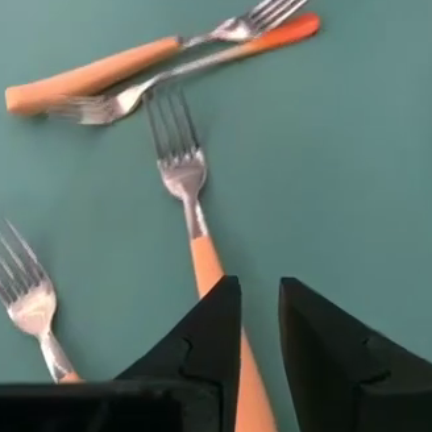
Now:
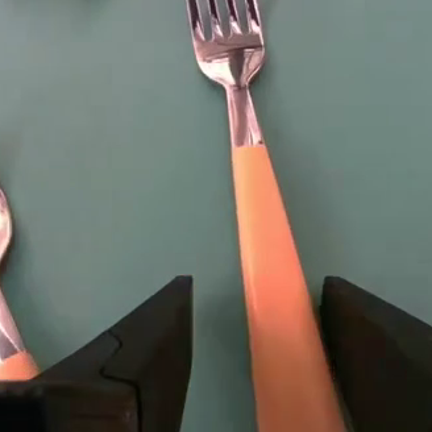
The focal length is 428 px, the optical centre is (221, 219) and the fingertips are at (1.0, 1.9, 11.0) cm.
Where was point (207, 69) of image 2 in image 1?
[170, 186]
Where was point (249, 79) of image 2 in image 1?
[198, 192]
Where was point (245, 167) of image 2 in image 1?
[199, 253]
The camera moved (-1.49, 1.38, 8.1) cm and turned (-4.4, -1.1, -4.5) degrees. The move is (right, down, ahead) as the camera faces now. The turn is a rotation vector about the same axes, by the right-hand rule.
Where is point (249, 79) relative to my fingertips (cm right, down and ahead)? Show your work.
Same point in image 1: (198, 192)
Lens distortion: small
Without the rotation = (198, 192) rotated by (4.4, 1.1, 4.5) degrees = (210, 157)
Parallax in y = 157 - 79 = 78 px
Pixels from centre = 157 - 219 = -62 px
Depth = (focal length · move down - pixels from centre · move ahead) / parallax = (428 · 1.38 - (-62) · 8.1) / 78 = (590.64 - (-502.2)) / 78 = 1092.84 / 78 = 14.0 cm
Right of the camera = (x - centre x) · depth / focal length = (249 - 221) · 14.0 / 428 = 0.9 cm
Down from the camera = (y - centre y) · depth / focal length = (79 - 219) · 14.0 / 428 = -4.6 cm
From the fingertips = (right, down, depth) - fingertips = (0.9, -4.6, 14.0) - (1.0, 1.9, 11.0) = (-0.1, -6.5, 3.0) cm
Is that point where the fingertips would close? no
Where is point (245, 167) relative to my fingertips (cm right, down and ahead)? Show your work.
Same point in image 1: (199, 253)
Lens distortion: small
Without the rotation = (199, 253) rotated by (4.4, 1.1, 4.5) degrees = (206, 219)
Parallax in y = 219 - 167 = 52 px
Pixels from centre = 219 - 219 = 0 px
Depth = (focal length · move down - pixels from centre · move ahead) / parallax = (428 · 1.38 - 0 · 8.1) / 52 = (590.64 - 0) / 52 = 590.64 / 52 = 11.4 cm
Right of the camera = (x - centre x) · depth / focal length = (245 - 221) · 11.4 / 428 = 0.6 cm
Down from the camera = (y - centre y) · depth / focal length = (167 - 219) · 11.4 / 428 = -1.4 cm
From the fingertips = (right, down, depth) - fingertips = (0.6, -1.4, 11.4) - (1.0, 1.9, 11.0) = (-0.4, -3.3, 0.4) cm
Is that point where the fingertips would close? no
